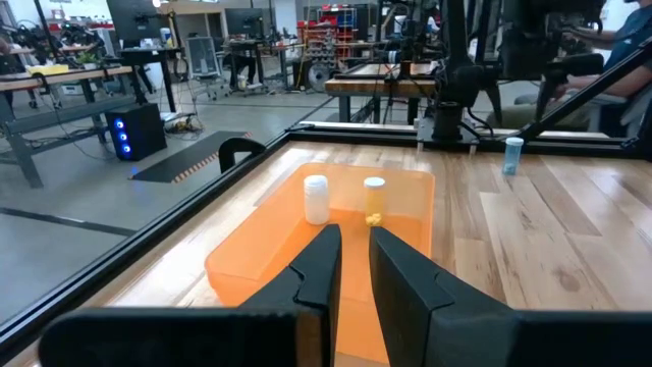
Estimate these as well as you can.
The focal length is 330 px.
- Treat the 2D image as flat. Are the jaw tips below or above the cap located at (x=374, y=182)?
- In the 2D image, the jaw tips are below the cap located at (x=374, y=182).
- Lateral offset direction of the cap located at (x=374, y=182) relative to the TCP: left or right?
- I'm going with right.
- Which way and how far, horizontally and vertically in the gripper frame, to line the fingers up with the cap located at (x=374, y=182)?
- It's 4.8 centimeters to the right and 8.6 centimeters down.
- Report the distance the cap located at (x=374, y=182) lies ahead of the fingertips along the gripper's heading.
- 30.8 centimeters in the pointing direction.
